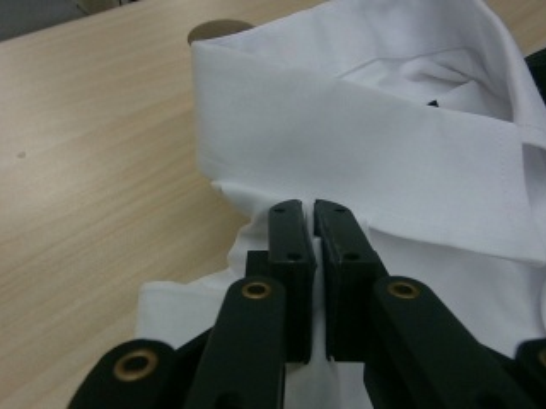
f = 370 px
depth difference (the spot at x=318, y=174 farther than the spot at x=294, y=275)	0.03 m
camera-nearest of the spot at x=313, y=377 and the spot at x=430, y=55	The spot at x=313, y=377
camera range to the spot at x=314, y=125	0.10 m
